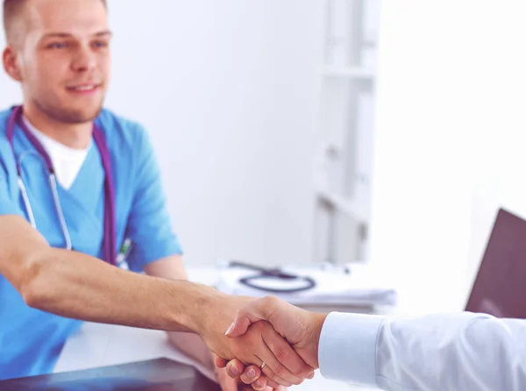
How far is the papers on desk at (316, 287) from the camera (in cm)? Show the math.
Edges: (214, 285), (393, 288)
Actual span: about 35.7 cm
Apparent span = sqrt((393 - 214)^2 + (288 - 285)^2) = 179 px
Focal length: about 670 px
Depth = focal length * actual span / apparent span = 670 * 35.7 / 179 = 133.6 cm
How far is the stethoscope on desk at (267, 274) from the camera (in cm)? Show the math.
Edges: (228, 266), (314, 280)
Actual span: about 18.2 cm
Apparent span = sqrt((314 - 228)^2 + (280 - 266)^2) = 87 px
Depth = focal length * actual span / apparent span = 670 * 18.2 / 87 = 140.2 cm
